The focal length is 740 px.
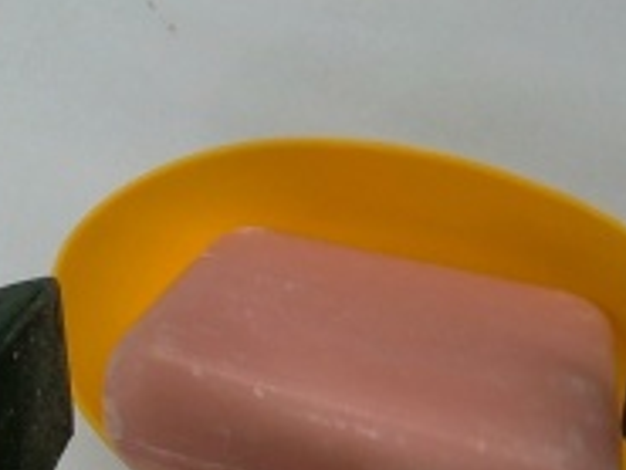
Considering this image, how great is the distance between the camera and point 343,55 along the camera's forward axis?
8.66 inches

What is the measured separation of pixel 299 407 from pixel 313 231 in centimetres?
5.6

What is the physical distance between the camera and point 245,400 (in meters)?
0.10

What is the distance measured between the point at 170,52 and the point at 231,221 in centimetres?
10.0

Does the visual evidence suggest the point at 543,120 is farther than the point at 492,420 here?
Yes

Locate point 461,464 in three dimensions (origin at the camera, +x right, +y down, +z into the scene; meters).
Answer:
(0.020, 0.031, 0.099)

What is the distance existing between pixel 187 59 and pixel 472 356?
0.15 metres

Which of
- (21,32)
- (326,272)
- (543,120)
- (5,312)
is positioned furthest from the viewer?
(21,32)

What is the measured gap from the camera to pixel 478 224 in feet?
0.46

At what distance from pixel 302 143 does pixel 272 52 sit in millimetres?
92

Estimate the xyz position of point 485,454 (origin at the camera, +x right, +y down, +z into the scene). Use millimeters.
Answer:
(23, 30, 99)

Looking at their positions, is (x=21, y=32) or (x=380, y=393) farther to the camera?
(x=21, y=32)

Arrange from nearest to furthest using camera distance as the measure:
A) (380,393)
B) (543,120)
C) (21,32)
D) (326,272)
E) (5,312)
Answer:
(5,312) → (380,393) → (326,272) → (543,120) → (21,32)

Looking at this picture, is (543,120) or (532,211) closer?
(532,211)

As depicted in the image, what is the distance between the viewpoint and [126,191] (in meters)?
0.15

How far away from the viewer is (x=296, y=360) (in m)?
0.11

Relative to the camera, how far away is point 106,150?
0.22m

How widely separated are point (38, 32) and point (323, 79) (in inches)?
4.03

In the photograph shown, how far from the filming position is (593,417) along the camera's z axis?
0.09 meters

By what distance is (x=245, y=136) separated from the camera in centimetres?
21.5

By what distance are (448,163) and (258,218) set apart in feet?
0.14

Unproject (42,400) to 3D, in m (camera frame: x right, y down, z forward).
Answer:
(-0.033, 0.020, 0.088)

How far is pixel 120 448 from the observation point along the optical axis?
10.7 centimetres
